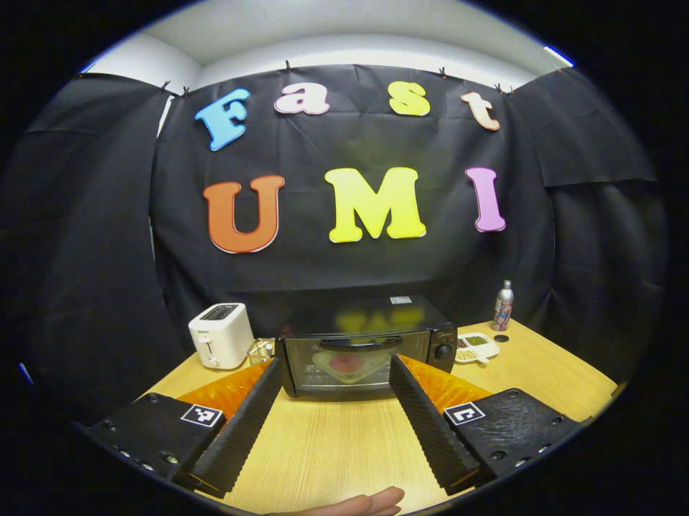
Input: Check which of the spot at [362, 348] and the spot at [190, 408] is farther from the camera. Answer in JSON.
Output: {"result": "spot at [362, 348]"}
